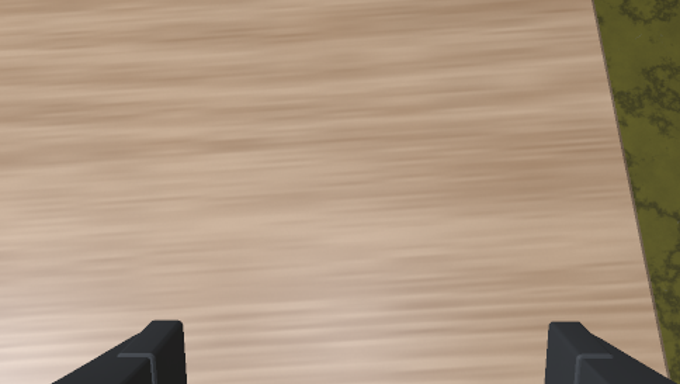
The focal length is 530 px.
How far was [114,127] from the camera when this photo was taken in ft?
0.677

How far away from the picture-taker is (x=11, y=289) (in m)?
0.191

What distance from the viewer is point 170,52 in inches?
8.43

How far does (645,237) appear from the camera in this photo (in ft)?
3.083

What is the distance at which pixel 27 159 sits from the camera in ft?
0.673

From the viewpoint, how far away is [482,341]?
0.173 meters

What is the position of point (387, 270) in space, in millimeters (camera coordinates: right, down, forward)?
(17, 28, 183)

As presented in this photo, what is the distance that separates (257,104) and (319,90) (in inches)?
0.96

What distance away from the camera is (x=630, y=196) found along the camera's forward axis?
184 millimetres

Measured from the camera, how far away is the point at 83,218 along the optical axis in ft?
0.645

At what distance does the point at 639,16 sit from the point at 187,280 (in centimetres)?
118.0

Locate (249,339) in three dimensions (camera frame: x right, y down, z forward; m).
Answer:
(-0.031, 0.050, 0.179)

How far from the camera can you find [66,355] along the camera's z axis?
0.183m

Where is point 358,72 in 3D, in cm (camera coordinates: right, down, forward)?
(0.8, -4.6, 20.6)
